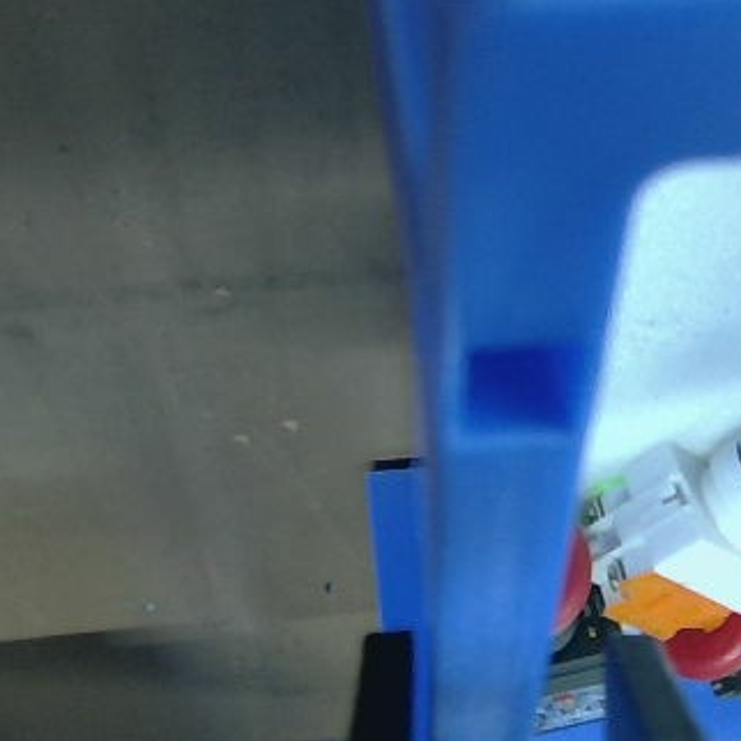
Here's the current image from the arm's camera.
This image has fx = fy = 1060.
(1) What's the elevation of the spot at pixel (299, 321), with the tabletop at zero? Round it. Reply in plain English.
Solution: It's 0 cm up.
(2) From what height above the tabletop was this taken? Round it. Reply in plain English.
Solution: It's 19 cm up.
